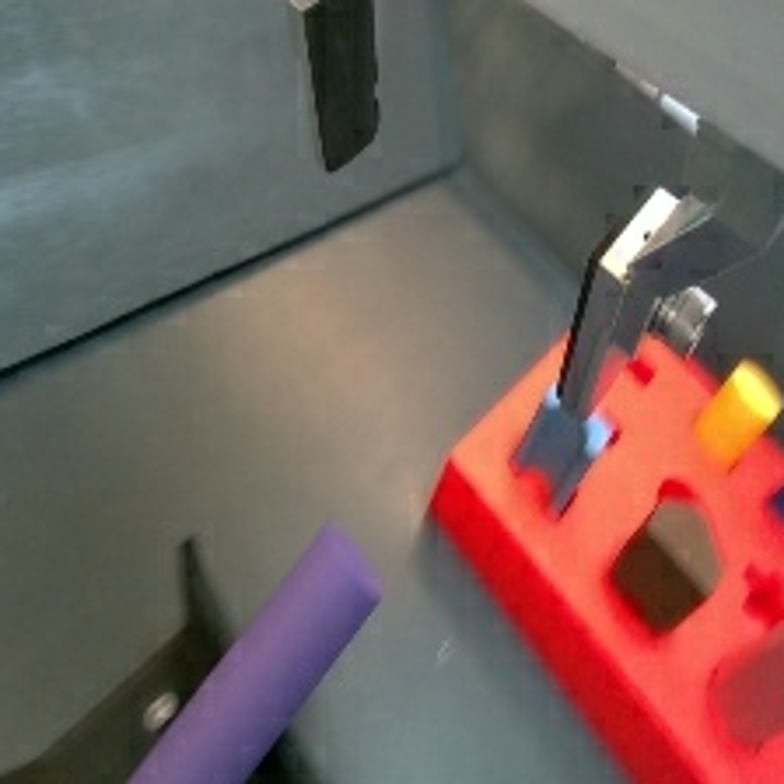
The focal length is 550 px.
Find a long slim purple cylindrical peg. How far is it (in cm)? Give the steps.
Position in the image: (250, 701)
Edges: (221, 659), (291, 712)
Apparent size = √((291 - 221)² + (712 - 659)²) = 88 px
Physical size ≈ 3.1 cm
Depth = focal length · physical size / apparent size = 550 · 3.1 / 88 = 19.4 cm
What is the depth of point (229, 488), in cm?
33.8
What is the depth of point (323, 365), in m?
0.409
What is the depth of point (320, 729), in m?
0.284
